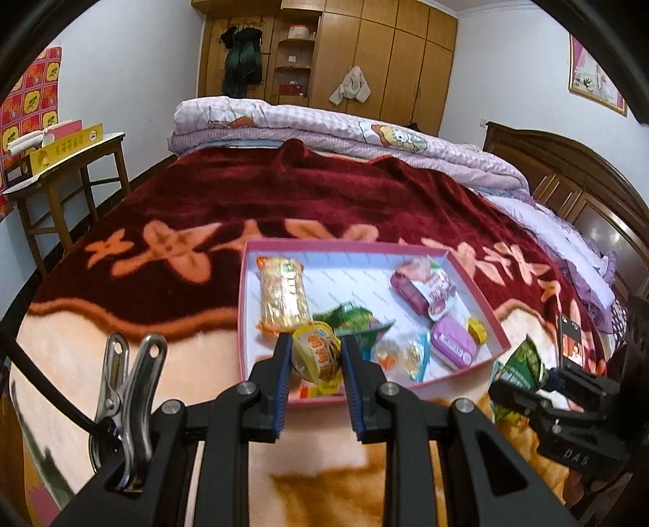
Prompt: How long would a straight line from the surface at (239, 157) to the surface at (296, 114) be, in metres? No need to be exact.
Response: 0.36 metres

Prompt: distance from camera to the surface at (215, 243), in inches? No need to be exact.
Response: 12 inches

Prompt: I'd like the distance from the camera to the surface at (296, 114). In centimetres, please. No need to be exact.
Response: 83 centimetres

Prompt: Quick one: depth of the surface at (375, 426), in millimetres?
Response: 65 millimetres

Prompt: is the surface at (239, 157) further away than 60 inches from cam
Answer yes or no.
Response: No

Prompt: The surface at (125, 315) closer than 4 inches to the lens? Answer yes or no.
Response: No

